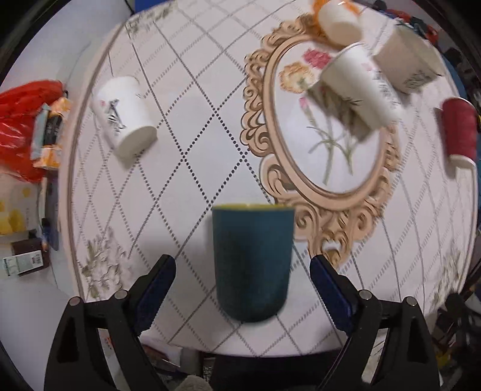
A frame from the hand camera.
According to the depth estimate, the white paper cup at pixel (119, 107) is 5.6 inches from the camera.
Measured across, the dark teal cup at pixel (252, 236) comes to 2.4 inches.
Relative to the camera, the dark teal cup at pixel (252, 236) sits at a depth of 5.0 inches.
